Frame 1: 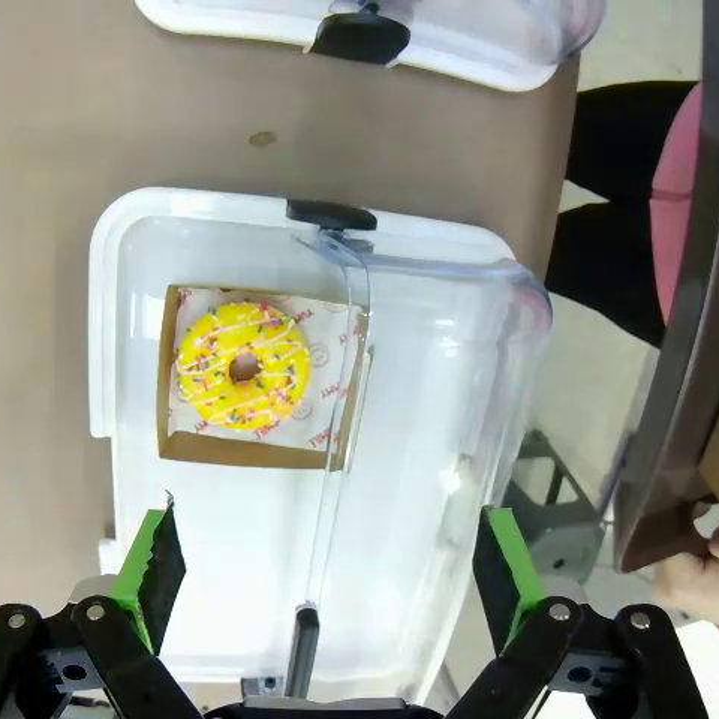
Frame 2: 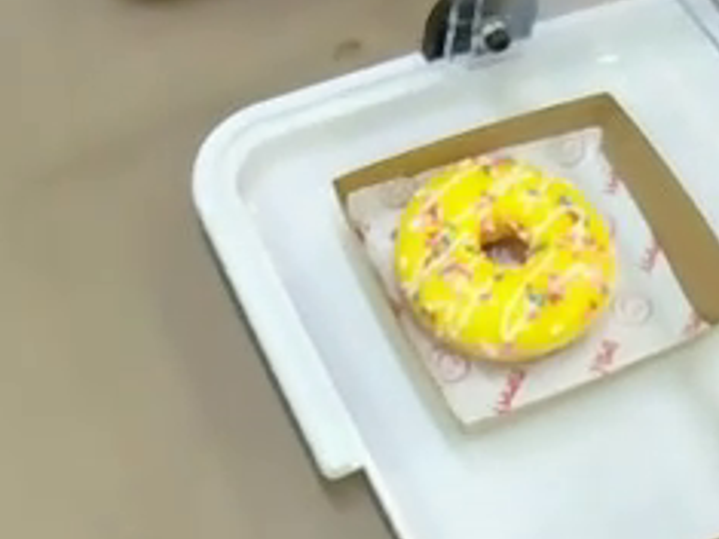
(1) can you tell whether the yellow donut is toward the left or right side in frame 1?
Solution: Left
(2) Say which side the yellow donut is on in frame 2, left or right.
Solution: Right
